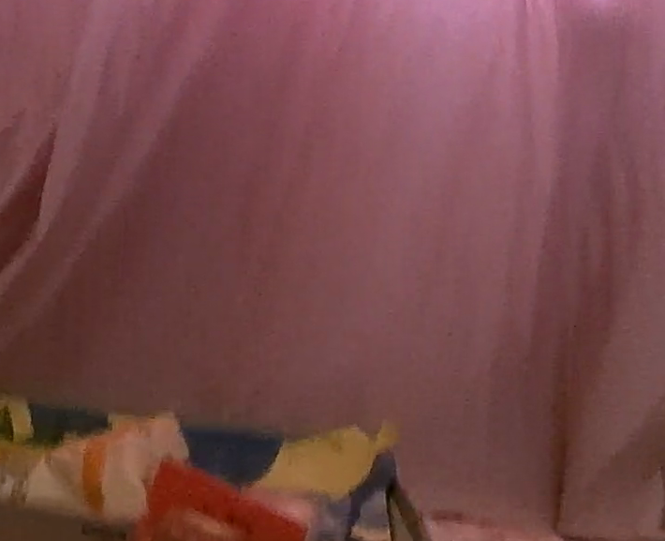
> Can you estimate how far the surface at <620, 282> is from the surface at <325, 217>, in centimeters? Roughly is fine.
31 cm
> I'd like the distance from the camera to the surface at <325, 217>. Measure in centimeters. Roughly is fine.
64 cm
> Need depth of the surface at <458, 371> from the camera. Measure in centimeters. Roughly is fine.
67 cm
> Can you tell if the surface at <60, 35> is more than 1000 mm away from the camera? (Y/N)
N
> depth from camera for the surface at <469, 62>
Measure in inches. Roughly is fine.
25 in
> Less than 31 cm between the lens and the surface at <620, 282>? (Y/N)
N
